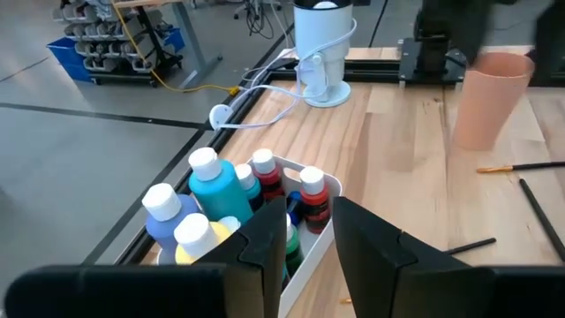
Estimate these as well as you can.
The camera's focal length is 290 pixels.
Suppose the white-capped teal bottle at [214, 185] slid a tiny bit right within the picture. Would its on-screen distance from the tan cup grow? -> no
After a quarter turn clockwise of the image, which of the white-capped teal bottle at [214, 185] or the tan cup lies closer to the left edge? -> the white-capped teal bottle
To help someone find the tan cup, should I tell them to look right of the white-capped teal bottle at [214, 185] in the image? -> yes
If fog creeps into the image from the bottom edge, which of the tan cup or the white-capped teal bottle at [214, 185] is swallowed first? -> the white-capped teal bottle
